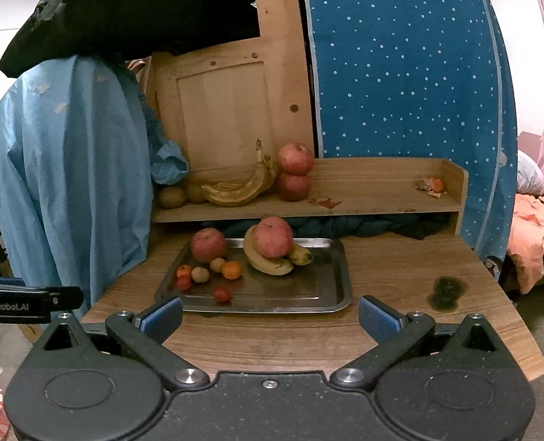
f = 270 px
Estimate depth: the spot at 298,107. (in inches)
Roughly 21.1 inches
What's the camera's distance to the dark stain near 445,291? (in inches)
Roughly 13.7 inches
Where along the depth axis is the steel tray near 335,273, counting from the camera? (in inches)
Roughly 17.0 inches
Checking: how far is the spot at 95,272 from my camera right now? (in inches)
Roughly 16.1 inches
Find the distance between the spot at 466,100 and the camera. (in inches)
Roughly 17.1 inches
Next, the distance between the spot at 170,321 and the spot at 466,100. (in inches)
Roughly 25.4 inches
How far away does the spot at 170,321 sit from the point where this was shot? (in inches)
Roughly 4.2 inches
